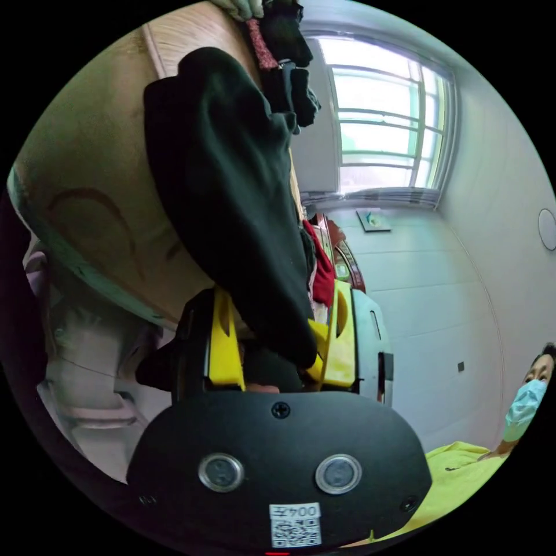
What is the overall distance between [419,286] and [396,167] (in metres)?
2.375

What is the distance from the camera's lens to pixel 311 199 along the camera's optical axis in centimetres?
296.6

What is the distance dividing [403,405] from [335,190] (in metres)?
3.698

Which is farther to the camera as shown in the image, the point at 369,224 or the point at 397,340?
the point at 369,224

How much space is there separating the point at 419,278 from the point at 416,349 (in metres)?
1.091

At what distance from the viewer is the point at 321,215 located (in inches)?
113.49

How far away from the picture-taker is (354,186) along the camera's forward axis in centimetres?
280.3

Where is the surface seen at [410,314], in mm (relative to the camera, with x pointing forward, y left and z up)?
(1789, -1777, -422)

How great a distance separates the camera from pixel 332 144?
209.0 cm

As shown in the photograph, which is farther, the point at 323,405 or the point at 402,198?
the point at 402,198

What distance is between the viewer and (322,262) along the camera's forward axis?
119.0 centimetres

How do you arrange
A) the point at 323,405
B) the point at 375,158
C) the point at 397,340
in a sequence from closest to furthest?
the point at 323,405
the point at 397,340
the point at 375,158

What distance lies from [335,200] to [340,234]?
89.9 cm

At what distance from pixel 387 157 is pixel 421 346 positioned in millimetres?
3278

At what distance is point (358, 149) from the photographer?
7.132 feet

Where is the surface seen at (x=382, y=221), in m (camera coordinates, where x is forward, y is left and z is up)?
(2.698, -1.998, 1.206)

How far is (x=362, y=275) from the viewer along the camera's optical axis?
2.279m

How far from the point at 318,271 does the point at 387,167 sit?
10.068ft

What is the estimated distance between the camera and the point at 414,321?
67.83 inches

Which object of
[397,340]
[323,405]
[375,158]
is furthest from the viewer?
[375,158]

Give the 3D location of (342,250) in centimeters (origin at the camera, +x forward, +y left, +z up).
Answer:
(249.6, -100.2, 52.9)

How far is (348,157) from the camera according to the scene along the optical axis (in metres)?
2.342
